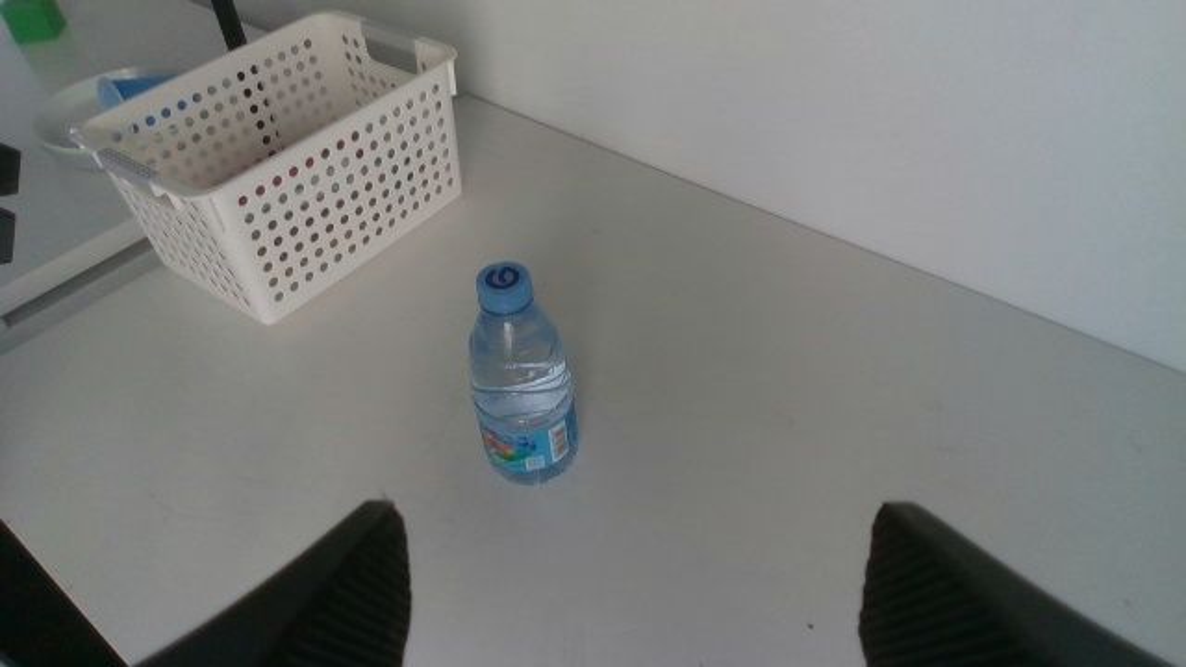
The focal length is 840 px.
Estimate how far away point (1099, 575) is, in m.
0.507
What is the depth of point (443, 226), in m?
0.794
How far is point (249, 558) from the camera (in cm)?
54.5
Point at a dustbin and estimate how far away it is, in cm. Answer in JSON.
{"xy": [278, 158], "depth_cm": 60.4}
